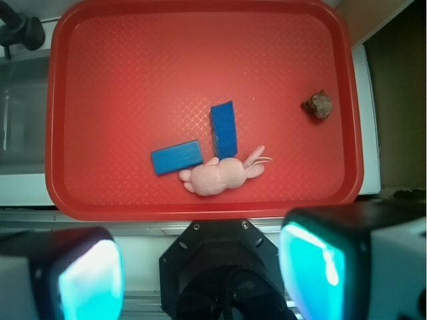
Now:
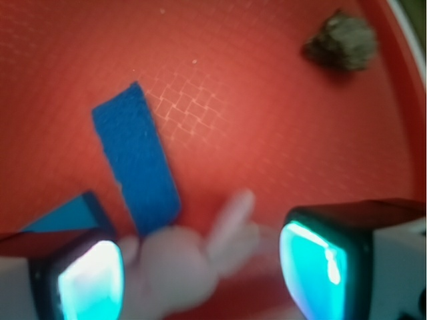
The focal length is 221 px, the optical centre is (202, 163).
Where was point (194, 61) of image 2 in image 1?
[253, 98]
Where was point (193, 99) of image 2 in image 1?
[249, 114]
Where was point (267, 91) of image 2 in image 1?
[281, 118]
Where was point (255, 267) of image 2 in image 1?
[258, 193]
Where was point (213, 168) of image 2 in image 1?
[251, 144]
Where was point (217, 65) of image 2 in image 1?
[262, 102]
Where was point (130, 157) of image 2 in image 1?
[223, 128]
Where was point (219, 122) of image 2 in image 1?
[258, 126]
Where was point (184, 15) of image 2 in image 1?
[253, 77]
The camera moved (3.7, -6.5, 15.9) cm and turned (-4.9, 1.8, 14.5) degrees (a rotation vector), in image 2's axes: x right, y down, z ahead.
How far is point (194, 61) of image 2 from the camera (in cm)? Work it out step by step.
In image 1: (253, 98)
Lens distortion: small
Corrected for the turn = (253, 98) rotated by (4.9, -1.8, -14.5) degrees = (227, 67)
Disparity in x = 227 - 194 = 33 px
Pixels from centre = 227 - 202 = 25 px
Depth = (focal length * move right - pixels from centre * move ahead) / disparity = (221 * 3.7 - 25 * 15.9) / 33 = (817.7 - 397.5) / 33 = 420.2 / 33 = 12.7 cm
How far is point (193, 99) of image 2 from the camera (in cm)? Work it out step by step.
In image 1: (249, 114)
Lens distortion: small
Corrected for the turn = (249, 114) rotated by (4.9, -1.8, -14.5) degrees = (227, 85)
Disparity in x = 227 - 193 = 34 px
Pixels from centre = 227 - 202 = 25 px
Depth = (focal length * move right - pixels from centre * move ahead) / disparity = (221 * 3.7 - 25 * 15.9) / 34 = (817.7 - 397.5) / 34 = 420.2 / 34 = 12.4 cm
